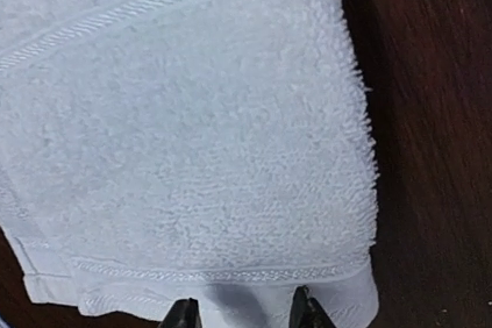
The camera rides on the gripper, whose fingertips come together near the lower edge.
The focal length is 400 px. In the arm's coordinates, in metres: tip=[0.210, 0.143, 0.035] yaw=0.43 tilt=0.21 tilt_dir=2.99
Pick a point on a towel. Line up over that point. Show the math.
Towel: at (138, 44)
Where the gripper would land: (253, 285)
Offset right in the picture: about -0.026 m
Offset up in the picture: about 0.067 m
Picture right, in the arm's axes = (cos(yaw), sin(yaw)) = (cos(0.43), sin(0.43)) = (0.909, 0.417)
Picture up, in the arm's axes = (-sin(yaw), cos(yaw)) = (-0.417, 0.909)
Move = offset right * picture right + offset up * picture up = -0.026 * (0.909, 0.417) + 0.067 * (-0.417, 0.909) = (-0.052, 0.050) m
Goal = tip + move = (0.210, 0.143) + (-0.052, 0.050) = (0.158, 0.193) m
Distance to move = sqrt((-0.052)^2 + 0.050^2) = 0.072 m
Lined up already (within 0.02 m)? 0.072 >= 0.02, so no
